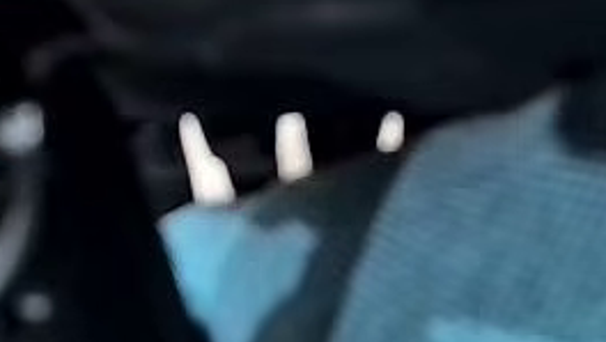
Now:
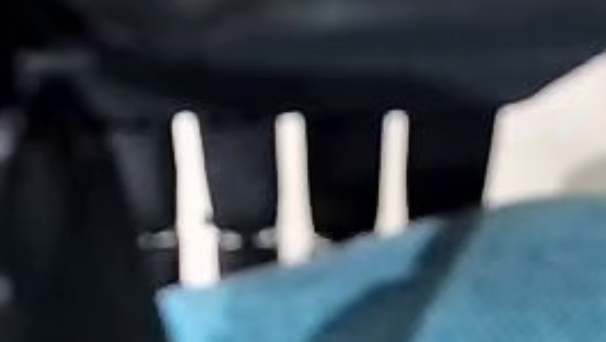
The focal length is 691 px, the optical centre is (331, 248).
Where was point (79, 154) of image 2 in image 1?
on the gripper
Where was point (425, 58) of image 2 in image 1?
on the gripper
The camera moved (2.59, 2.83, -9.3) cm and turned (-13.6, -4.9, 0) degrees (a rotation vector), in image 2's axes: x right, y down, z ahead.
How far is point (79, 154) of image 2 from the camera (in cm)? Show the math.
In image 1: it moves with the camera, so can't triangulate
Depth by eye ≈ 6.3 cm
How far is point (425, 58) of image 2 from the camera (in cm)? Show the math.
In image 1: it moves with the camera, so can't triangulate
Depth by eye ≈ 6.4 cm
